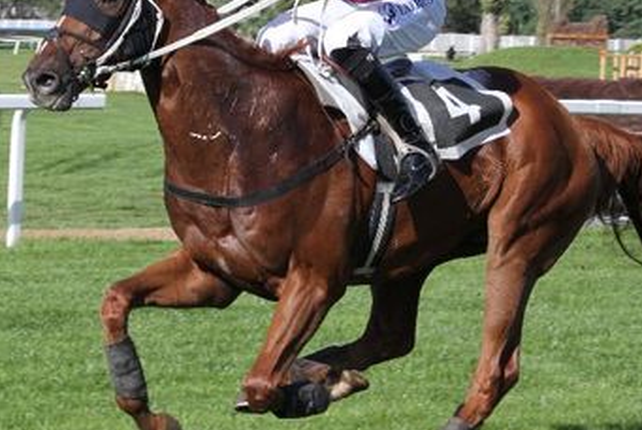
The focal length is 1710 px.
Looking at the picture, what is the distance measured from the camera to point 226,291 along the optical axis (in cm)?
580

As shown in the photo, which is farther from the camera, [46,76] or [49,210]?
[49,210]

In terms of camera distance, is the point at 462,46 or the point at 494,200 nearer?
the point at 494,200

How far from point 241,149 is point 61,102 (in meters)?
0.66

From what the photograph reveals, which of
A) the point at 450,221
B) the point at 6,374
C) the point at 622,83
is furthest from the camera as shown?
the point at 622,83

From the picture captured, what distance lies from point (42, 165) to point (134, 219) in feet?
20.3

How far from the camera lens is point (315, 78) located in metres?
5.92

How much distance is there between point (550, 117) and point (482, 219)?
20.5 inches

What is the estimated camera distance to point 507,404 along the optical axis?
7677 millimetres

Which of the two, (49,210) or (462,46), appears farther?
(462,46)

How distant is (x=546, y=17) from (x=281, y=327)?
72178 millimetres

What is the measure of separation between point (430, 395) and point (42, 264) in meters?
3.86

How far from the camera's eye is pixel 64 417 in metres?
6.91

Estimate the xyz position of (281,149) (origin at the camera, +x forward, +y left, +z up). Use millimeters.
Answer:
(5667, 131, 215)

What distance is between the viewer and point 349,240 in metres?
5.79

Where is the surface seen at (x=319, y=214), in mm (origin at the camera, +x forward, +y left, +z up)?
(5688, 6, 3)

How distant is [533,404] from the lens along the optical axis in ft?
25.1

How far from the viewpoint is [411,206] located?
242 inches

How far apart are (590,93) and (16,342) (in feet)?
34.1

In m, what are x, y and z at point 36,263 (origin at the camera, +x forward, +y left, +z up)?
(10.90, 1.81, -0.31)

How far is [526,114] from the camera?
6.63 m

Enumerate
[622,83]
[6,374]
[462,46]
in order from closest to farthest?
[6,374]
[622,83]
[462,46]

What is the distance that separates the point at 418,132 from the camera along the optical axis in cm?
611
